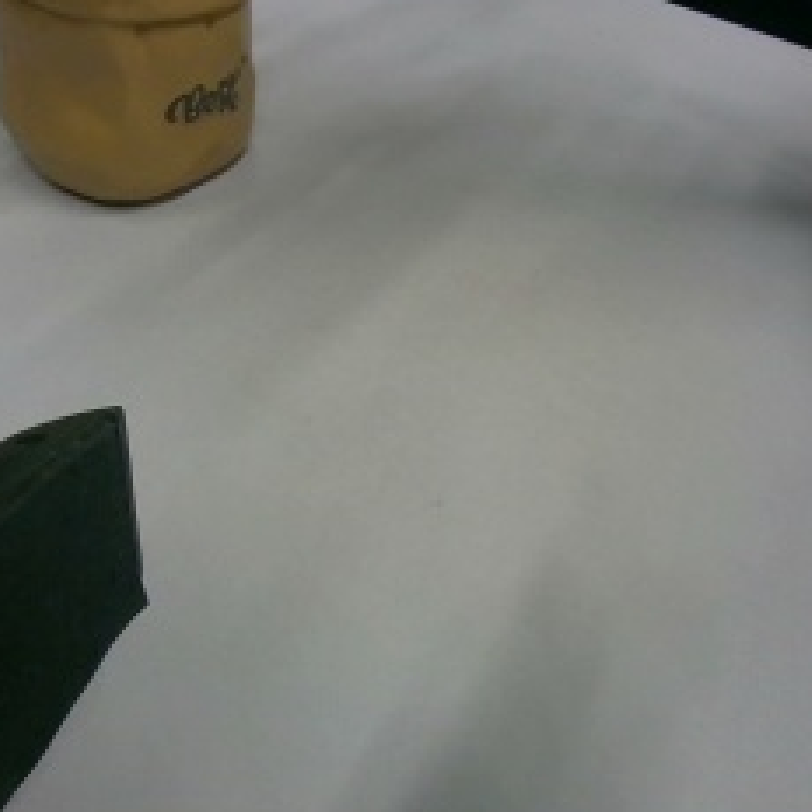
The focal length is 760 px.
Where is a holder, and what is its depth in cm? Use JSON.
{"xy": [127, 85], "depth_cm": 22.7}
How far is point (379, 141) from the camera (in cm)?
31.4
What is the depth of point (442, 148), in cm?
31.8
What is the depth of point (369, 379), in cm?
22.1
